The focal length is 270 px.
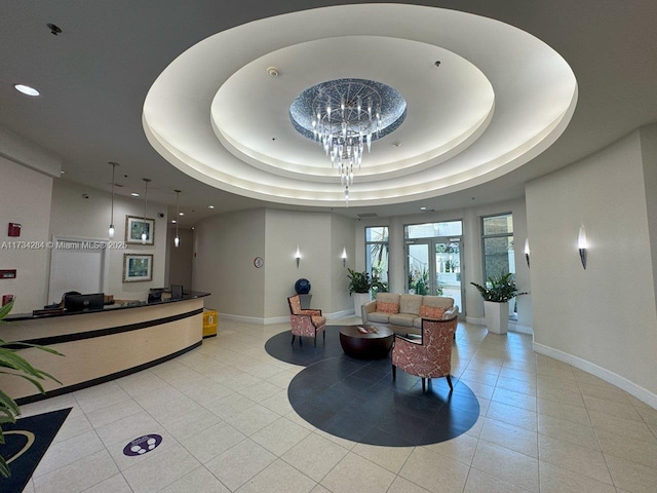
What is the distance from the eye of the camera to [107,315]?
155 inches

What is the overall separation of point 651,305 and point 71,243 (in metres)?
9.74

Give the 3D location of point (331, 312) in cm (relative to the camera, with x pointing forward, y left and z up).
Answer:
(842, -8, -209)

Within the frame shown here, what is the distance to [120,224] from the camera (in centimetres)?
659

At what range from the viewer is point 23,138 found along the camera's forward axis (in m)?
3.57

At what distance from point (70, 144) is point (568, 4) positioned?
5.61 metres

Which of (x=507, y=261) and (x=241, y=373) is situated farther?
(x=507, y=261)

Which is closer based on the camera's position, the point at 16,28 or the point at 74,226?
the point at 16,28

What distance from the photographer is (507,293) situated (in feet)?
21.7

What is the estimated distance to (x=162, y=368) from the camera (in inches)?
173

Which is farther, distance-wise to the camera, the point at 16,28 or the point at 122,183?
the point at 122,183

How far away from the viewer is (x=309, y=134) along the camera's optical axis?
5039 mm

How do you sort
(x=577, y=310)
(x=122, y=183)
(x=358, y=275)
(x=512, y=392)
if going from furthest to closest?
1. (x=358, y=275)
2. (x=122, y=183)
3. (x=577, y=310)
4. (x=512, y=392)

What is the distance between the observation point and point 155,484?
2.09 metres

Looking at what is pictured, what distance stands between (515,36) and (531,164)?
2.59 meters

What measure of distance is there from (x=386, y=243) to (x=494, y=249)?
10.7ft

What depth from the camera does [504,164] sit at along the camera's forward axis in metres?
5.00

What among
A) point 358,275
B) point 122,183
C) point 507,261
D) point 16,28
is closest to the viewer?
point 16,28

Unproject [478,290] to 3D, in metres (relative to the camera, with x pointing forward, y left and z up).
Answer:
(7.36, -4.16, -1.21)

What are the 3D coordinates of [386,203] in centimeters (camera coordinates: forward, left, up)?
(736, -160, 118)

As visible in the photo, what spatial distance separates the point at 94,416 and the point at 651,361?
6.62 m

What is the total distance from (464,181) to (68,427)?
7.38 m

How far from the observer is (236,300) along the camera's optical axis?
26.5ft
